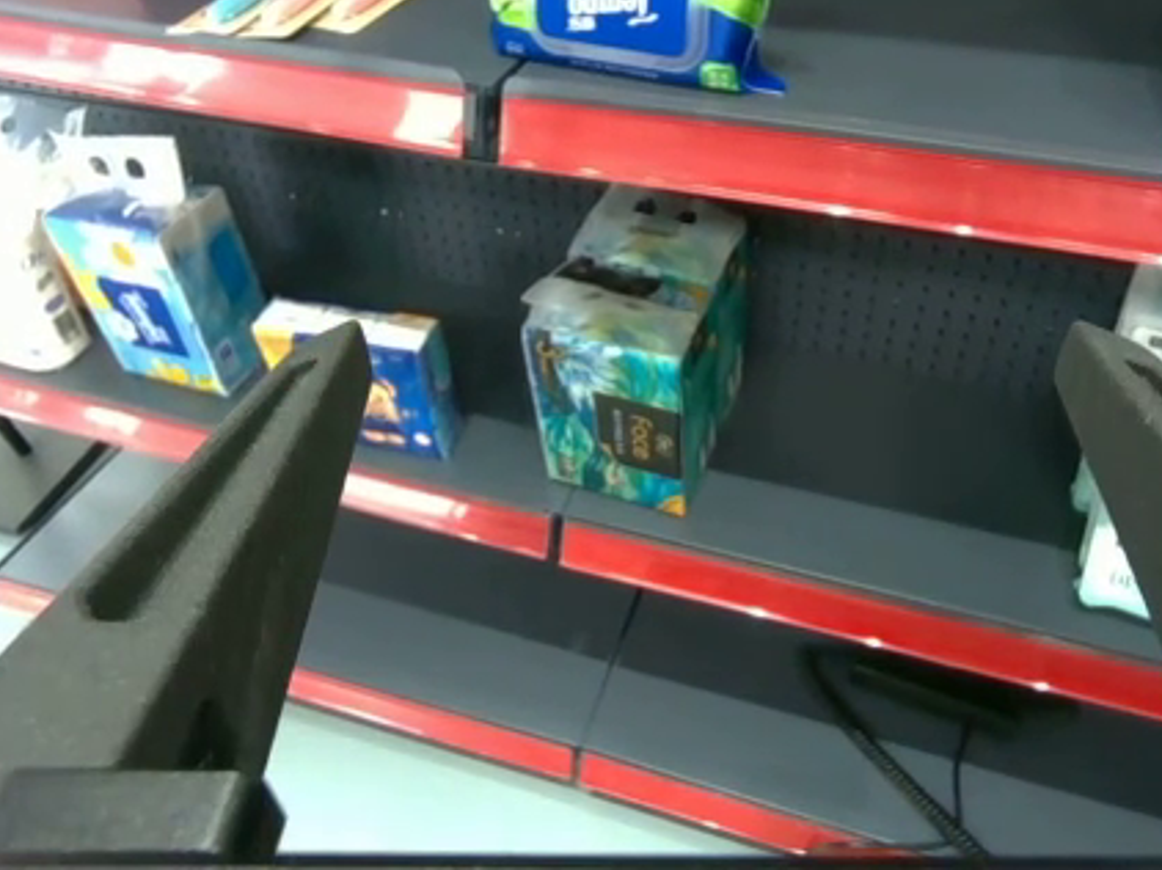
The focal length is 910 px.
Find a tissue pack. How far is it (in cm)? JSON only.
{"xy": [152, 260], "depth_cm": 74.6}
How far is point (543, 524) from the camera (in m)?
0.756
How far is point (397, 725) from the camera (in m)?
0.972
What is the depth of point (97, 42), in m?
0.563
